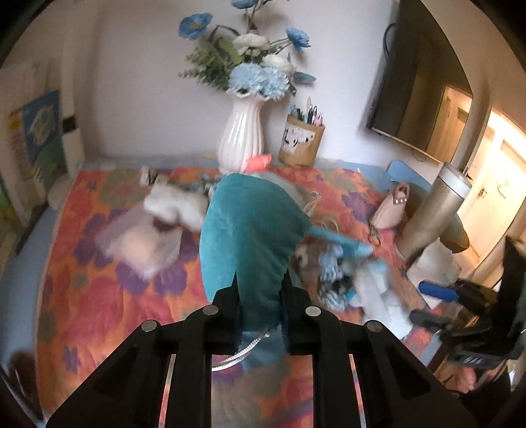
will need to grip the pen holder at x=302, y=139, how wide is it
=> 9.1 cm
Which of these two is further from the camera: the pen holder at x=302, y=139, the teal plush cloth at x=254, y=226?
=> the pen holder
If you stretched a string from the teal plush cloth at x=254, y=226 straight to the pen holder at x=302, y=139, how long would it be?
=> 39.9 cm
